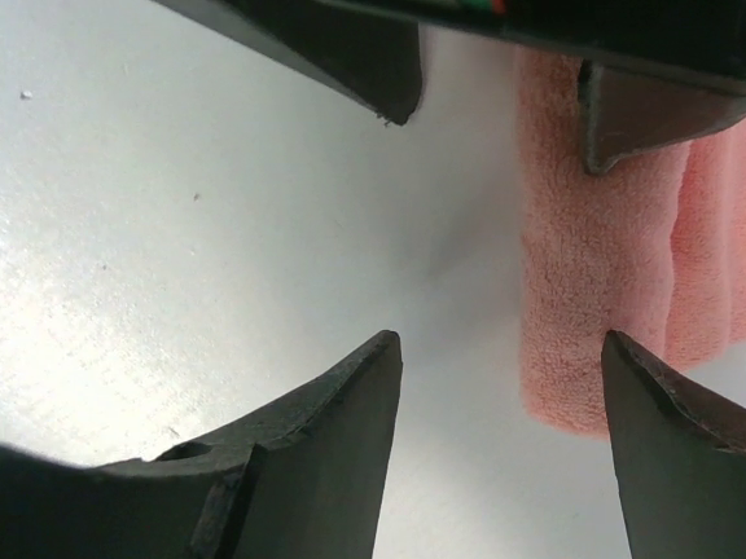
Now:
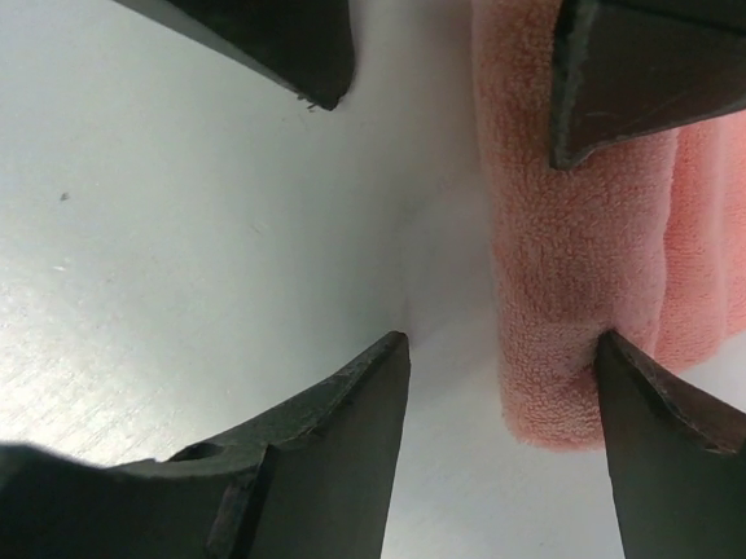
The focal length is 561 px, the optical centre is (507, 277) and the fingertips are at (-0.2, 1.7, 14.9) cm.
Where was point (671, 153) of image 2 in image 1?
[682, 162]
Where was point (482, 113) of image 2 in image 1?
[522, 118]
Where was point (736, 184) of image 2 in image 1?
[744, 199]
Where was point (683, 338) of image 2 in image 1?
[689, 337]
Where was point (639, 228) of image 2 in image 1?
[649, 219]
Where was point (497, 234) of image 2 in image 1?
[527, 226]
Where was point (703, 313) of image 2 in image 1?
[709, 315]
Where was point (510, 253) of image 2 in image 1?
[536, 242]
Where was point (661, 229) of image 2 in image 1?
[668, 227]
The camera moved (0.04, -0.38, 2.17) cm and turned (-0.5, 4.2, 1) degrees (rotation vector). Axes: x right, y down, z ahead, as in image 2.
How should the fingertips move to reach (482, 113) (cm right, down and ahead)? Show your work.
Match in image 1: (522, 118)
Lens distortion: small
Corrected for the turn = (522, 118) rotated by (0.5, -4.2, -1) degrees = (478, 113)
Disparity in x = 478 - 482 = -4 px, too small to triangulate
Depth by eye ≈ 13.3 cm
Right of the camera = (x - centre x) · depth / focal length = (482 - 507) · 13.3 / 561 = -0.6 cm
Down from the camera = (y - centre y) · depth / focal length = (113 - 277) · 13.3 / 561 = -3.9 cm
Offset = (right, down, depth) - fingertips = (-0.6, -3.9, 13.3) - (-0.2, 1.7, 14.9) = (-0.4, -5.6, -1.6) cm
If I closed now, would that point be between the fingertips? no
